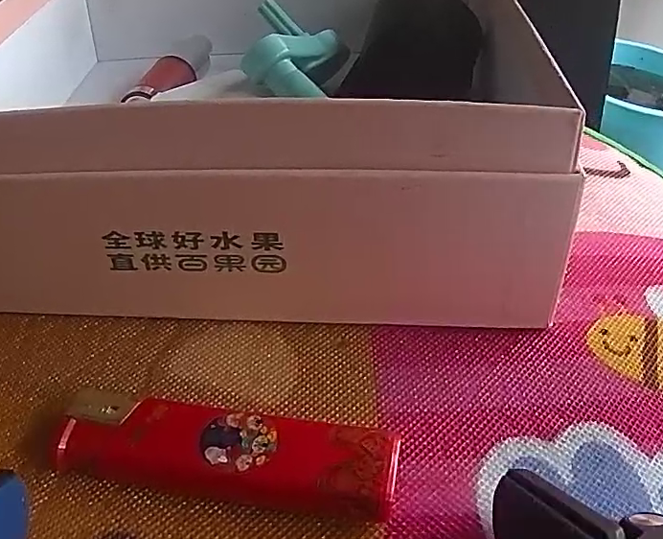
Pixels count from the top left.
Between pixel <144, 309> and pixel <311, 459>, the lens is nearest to pixel <311, 459>.
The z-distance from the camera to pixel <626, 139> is 123.0 centimeters.
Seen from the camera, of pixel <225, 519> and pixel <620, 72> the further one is pixel <620, 72>.
